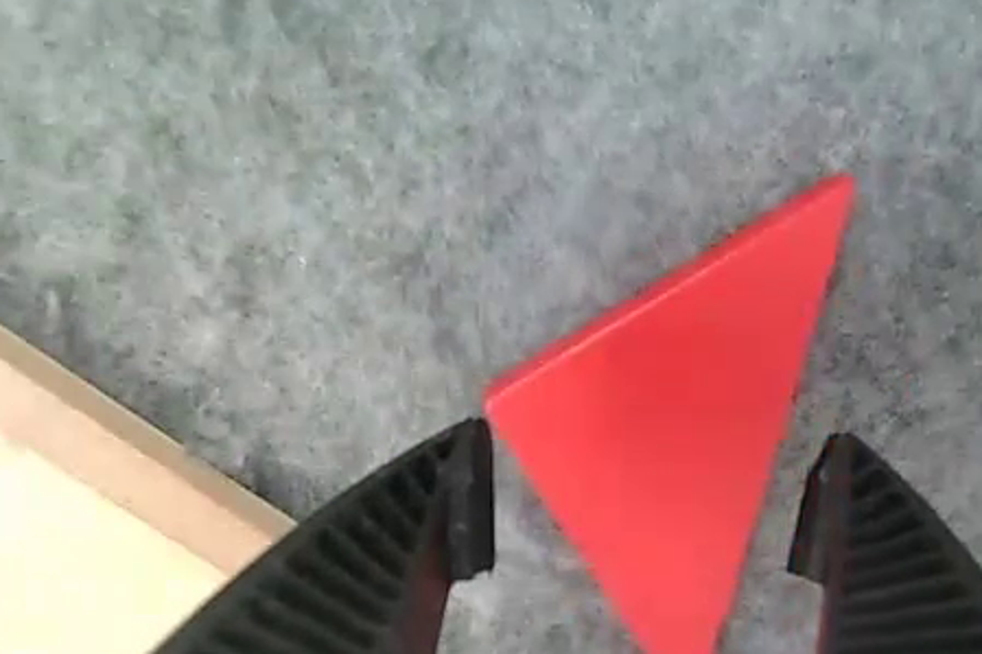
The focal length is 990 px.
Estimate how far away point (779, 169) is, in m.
0.166
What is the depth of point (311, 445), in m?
0.170
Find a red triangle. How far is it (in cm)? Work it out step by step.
Position in the image: (694, 410)
Endpoints: (517, 367), (780, 447)
Apparent size = sqrt((780 - 517)^2 + (447 - 367)^2) = 275 px
True size: about 4.9 cm
Depth = focal length * true size / apparent size = 990 * 4.9 / 275 = 17.6 cm
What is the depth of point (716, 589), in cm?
18.1
